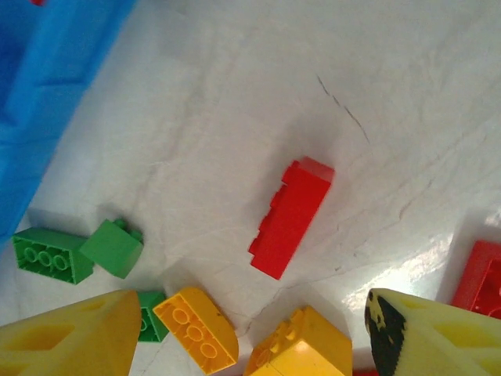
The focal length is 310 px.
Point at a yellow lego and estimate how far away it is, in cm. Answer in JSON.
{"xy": [301, 345], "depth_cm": 17.9}
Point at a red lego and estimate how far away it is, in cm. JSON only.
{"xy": [291, 217], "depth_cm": 16.1}
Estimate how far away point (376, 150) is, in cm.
16.6
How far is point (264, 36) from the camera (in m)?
0.168
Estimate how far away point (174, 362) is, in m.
0.265
